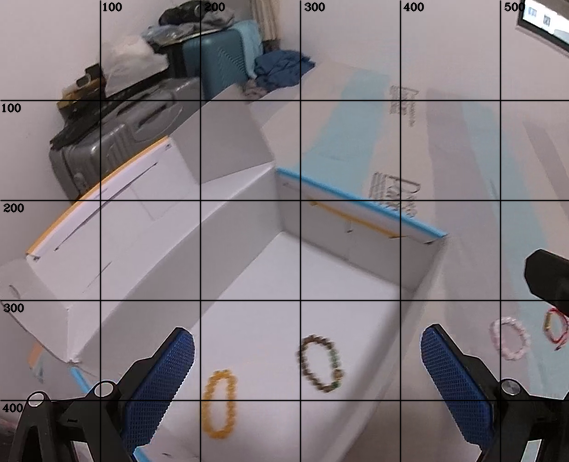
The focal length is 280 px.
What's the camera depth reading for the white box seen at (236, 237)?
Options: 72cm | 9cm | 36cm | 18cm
36cm
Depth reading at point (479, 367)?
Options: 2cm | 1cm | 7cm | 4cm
7cm
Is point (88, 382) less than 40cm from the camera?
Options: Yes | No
Yes
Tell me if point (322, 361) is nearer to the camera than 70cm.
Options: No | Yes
Yes
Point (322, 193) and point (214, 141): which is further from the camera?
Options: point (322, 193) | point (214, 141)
point (214, 141)
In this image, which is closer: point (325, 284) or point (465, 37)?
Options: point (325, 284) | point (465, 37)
point (325, 284)
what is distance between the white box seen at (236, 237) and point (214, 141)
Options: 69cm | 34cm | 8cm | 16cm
16cm
